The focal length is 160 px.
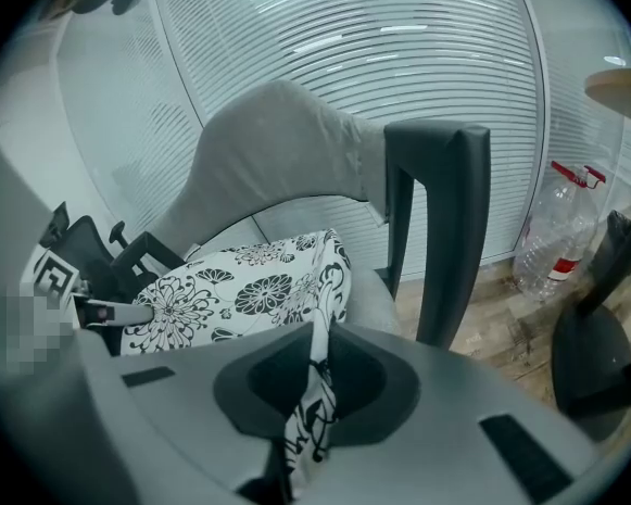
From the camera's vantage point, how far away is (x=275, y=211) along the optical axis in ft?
1.76

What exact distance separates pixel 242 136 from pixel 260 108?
0.07 metres

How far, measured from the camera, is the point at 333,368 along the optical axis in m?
0.09

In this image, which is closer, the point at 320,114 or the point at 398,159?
the point at 398,159

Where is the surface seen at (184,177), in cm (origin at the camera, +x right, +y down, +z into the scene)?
(-52.1, -28.6, 51.9)

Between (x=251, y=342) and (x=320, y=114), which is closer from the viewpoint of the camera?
(x=251, y=342)

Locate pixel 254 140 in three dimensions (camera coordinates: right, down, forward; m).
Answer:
(-0.131, -0.232, 0.294)

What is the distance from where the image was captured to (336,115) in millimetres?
195

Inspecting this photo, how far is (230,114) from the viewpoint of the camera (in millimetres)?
271

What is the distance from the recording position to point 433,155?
5.9 cm

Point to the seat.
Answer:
(371, 303)

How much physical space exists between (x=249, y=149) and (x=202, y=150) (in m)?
0.12

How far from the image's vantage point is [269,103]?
0.820 ft

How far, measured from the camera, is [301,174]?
30.3cm

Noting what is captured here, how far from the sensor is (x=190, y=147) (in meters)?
0.44

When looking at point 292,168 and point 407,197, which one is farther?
point 292,168

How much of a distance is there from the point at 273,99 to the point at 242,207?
0.810ft

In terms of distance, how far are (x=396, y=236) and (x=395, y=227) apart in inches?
0.57
